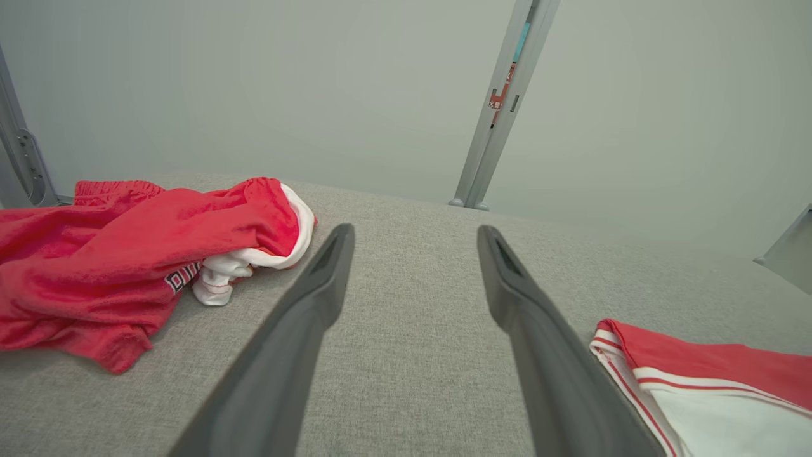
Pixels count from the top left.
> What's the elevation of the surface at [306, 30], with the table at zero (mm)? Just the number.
153
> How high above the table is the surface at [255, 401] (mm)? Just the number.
130
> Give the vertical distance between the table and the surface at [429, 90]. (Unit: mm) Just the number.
89
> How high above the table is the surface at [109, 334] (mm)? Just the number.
23
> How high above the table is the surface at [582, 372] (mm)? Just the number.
142
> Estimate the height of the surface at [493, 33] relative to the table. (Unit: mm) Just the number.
210
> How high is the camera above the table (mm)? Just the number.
191
